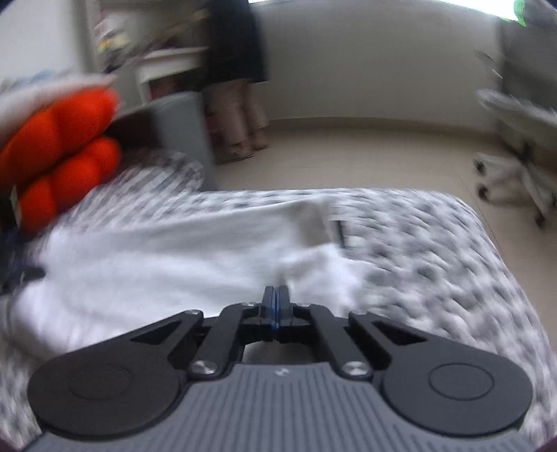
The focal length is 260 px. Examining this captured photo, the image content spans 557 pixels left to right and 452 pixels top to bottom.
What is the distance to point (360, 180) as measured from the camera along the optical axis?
114.4cm

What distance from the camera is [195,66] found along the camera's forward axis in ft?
3.900

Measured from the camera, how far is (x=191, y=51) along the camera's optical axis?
1.058 metres

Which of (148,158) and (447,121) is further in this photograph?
(447,121)

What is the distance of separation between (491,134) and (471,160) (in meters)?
0.574

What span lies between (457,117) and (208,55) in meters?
1.720

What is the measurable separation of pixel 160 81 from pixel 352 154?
123.7cm

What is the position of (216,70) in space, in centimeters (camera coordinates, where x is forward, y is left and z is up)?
(122.2, 35.9, 90.1)

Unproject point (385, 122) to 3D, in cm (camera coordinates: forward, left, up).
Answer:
(164.6, -76.0, 78.7)

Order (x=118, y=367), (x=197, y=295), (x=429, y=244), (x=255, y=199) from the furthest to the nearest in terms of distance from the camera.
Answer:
(x=255, y=199)
(x=429, y=244)
(x=197, y=295)
(x=118, y=367)

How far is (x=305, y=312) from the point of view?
99 millimetres

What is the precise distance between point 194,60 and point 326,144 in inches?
37.50

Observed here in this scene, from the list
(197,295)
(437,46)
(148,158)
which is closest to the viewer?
(197,295)

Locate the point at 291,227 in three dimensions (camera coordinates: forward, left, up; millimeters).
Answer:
(203, -8, 3)

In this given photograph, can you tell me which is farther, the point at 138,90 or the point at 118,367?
the point at 138,90

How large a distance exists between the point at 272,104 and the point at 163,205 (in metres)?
1.737

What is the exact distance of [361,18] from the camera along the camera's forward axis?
1225mm

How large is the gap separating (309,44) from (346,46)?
0.849 feet

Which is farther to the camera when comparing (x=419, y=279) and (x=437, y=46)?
(x=437, y=46)

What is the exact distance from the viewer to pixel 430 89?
1.379 meters

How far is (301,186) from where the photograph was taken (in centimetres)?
117.7

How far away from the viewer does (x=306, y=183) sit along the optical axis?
120.2 cm

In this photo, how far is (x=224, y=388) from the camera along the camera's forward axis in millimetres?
49
